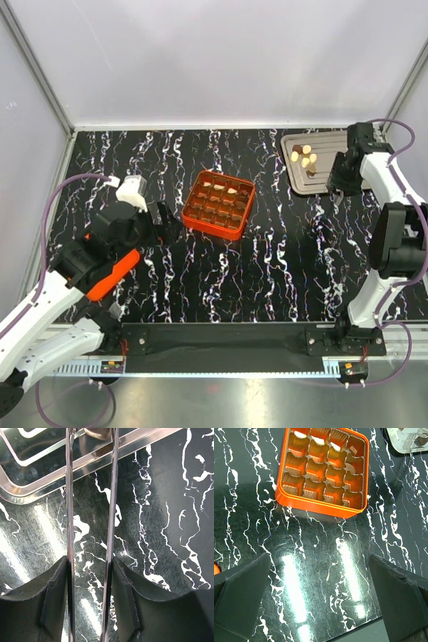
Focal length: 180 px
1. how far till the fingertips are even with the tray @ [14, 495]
99 mm
